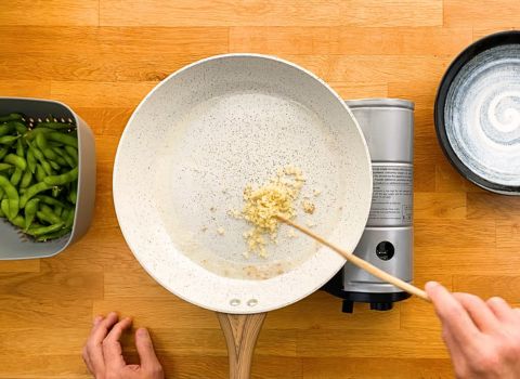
How far does the camera sit from the frying pan rim at column 329, row 252?
1) 1576 millimetres
2) 886 millimetres
2
How much distance lies between the frying pan rim at column 329, row 252 and the spot at column 342, row 227, point to point?
1) 7 millimetres
2) 15 millimetres
3) 31 millimetres
3
How far from the camera would you say the green edamame pod at column 56, row 126 is?
1) 542 millimetres
2) 933 millimetres
2
How far off is the spot at column 342, row 227 from whoever took this picture?
1) 1942 millimetres
2) 886 millimetres
3) 405 millimetres
4) 4254 millimetres
2
camera to the spot at column 50, row 116 distance pls
1) 628 millimetres
2) 941 millimetres
3) 419 millimetres
4) 280 millimetres
2
What distance is there between the spot at column 50, row 116 and the green edamame pod at column 56, row 126 (mm)? Roughly is fine.
17 millimetres
Is the spot at column 34, row 76 less than 2000 millimetres from the camera?
1) Yes
2) No
1
Report the depth value at the spot at column 193, row 277.
1) 900 millimetres
2) 513 millimetres
3) 292 millimetres
1
